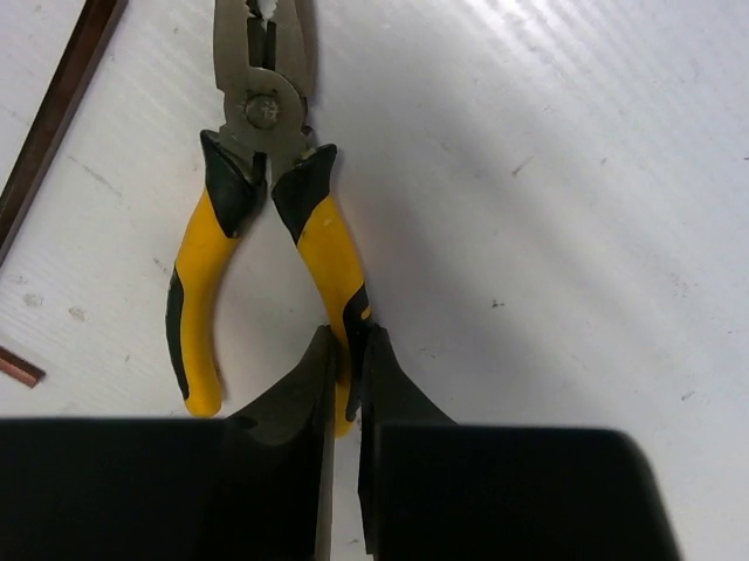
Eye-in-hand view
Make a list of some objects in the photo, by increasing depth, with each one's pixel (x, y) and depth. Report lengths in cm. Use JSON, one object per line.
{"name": "brown strip", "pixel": [98, 19], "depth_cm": 10.9}
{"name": "brown strip", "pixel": [28, 374], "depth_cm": 16.8}

